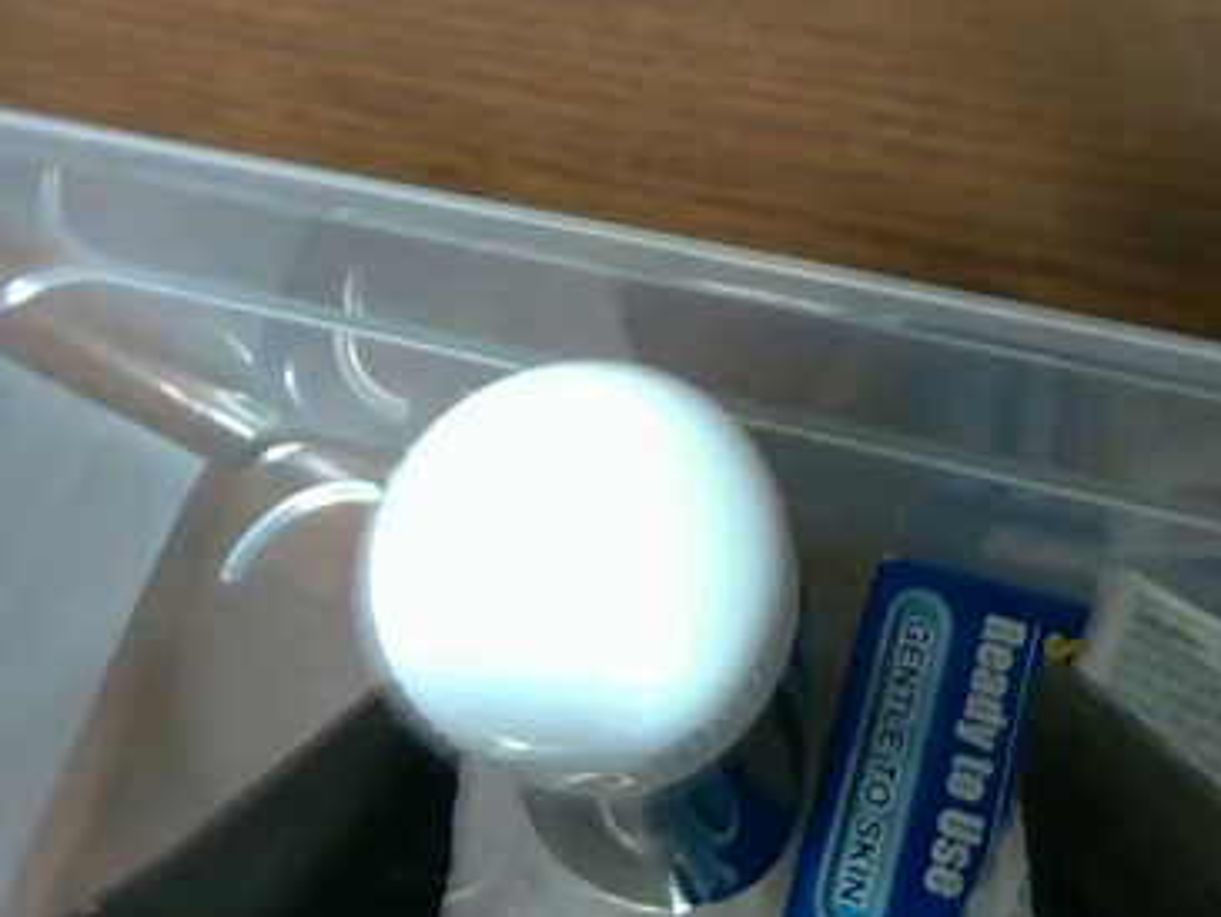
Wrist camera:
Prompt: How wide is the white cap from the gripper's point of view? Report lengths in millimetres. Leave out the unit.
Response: 28

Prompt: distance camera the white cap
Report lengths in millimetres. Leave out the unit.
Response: 67

